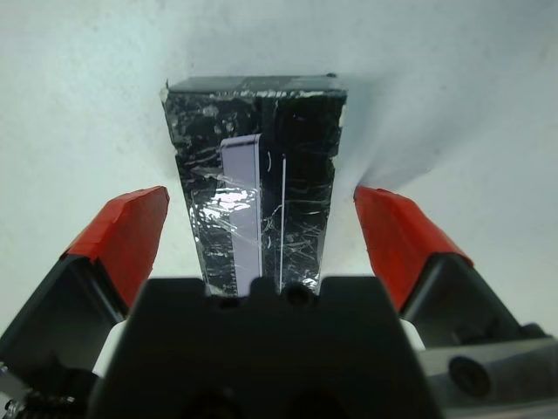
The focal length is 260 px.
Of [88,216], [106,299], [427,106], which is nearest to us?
[106,299]

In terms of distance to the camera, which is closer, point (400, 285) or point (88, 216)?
point (400, 285)

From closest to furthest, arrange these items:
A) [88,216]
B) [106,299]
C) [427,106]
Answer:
[106,299] < [427,106] < [88,216]

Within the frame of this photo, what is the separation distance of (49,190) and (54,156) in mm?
26

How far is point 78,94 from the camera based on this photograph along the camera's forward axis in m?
0.116

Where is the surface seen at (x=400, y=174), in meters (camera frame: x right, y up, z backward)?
(0.064, 0.021, -0.121)

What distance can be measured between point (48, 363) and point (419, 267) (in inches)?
3.94

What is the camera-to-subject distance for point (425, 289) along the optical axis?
78 mm

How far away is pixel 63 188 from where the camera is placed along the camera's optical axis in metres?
0.148

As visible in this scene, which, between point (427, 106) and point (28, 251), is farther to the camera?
point (28, 251)

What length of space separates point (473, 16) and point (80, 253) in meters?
0.145

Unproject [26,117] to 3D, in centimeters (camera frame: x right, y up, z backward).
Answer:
(-11.4, 5.0, -12.5)

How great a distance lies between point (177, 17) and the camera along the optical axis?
0.095 m

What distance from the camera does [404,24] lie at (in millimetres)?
89

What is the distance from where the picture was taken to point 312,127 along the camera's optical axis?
0.087 meters

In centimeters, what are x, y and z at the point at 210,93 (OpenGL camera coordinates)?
(-1.7, 4.1, -8.5)

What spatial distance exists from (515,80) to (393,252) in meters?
0.079

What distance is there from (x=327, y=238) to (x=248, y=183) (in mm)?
67

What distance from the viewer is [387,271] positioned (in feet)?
0.315

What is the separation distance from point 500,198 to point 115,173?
0.624ft

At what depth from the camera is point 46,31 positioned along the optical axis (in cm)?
10.2

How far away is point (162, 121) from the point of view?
0.118 m

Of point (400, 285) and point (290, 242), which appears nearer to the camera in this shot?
point (400, 285)
